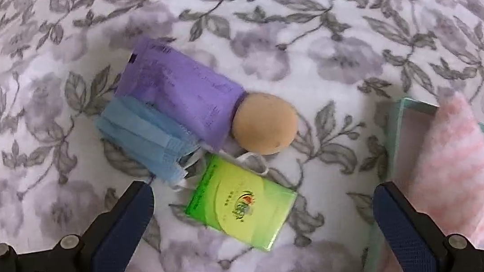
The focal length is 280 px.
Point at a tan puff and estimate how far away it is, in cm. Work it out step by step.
Location: (265, 129)
Edges: (234, 114), (296, 135)
Apparent span = √((296 − 234)² + (135 − 114)²) = 65 px
True span ≈ 5.0 cm
Distance = focal length × true span ÷ apparent span = 280 × 5.0 ÷ 65 = 21.5 cm
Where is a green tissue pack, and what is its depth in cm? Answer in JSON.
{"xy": [240, 200], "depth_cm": 17.5}
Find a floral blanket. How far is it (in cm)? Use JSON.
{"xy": [263, 1], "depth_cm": 28.6}
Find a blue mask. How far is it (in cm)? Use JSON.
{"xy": [141, 136], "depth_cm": 18.9}
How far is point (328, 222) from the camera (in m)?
0.19
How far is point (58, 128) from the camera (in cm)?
21.3
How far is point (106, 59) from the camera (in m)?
0.25
